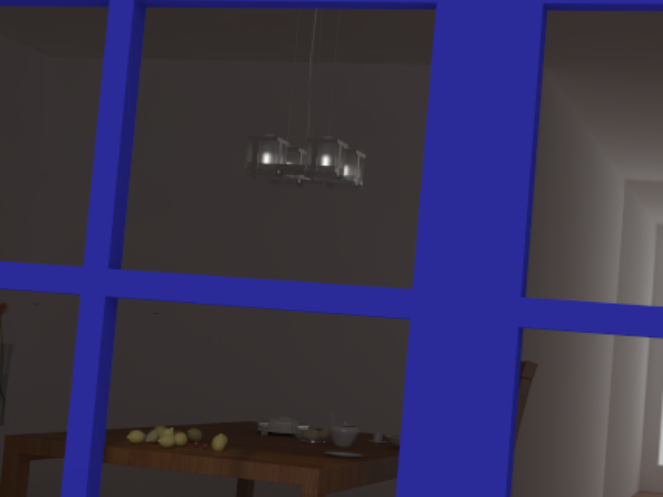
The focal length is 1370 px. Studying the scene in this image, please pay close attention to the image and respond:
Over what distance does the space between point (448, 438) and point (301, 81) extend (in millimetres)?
5710

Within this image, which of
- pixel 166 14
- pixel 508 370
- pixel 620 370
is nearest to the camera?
pixel 508 370

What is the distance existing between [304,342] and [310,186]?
0.79 meters

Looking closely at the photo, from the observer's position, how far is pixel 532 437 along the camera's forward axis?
6.91 metres

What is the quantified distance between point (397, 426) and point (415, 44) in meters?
1.84

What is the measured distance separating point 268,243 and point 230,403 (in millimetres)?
831

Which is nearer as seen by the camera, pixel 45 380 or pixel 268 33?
pixel 268 33

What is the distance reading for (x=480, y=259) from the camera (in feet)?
4.64

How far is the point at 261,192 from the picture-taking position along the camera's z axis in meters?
7.02

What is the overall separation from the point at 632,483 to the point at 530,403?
5693mm

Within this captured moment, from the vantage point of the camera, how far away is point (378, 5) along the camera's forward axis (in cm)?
149

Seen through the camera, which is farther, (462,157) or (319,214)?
(319,214)

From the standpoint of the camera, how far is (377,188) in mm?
6834

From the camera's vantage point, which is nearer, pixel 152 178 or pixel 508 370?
pixel 508 370

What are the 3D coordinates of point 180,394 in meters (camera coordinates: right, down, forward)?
(-0.77, 0.75, 7.05)

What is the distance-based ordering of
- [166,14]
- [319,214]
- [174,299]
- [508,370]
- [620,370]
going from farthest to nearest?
[620,370], [319,214], [166,14], [174,299], [508,370]

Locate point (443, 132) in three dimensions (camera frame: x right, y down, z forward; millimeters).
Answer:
(118, -122, 1439)

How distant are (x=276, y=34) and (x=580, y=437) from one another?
3.58m

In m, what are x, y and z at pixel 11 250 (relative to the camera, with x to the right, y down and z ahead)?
(-1.67, 0.01, 7.22)

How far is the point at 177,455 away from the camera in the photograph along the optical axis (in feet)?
11.7

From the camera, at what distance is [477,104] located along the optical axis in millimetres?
1432

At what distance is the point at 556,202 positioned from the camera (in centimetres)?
722

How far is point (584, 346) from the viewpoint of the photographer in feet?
28.2
